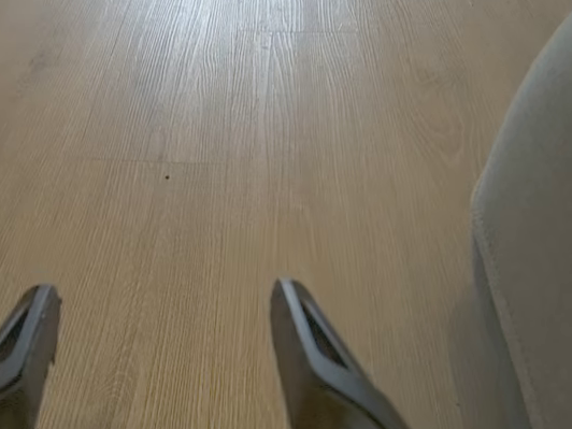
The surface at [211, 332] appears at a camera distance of 0.465 m.
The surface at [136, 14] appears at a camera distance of 0.829 m.
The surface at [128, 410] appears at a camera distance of 0.410 m.
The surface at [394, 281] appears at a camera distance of 0.524 m.
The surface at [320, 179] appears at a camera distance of 0.606 m.
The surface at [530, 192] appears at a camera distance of 0.356 m.
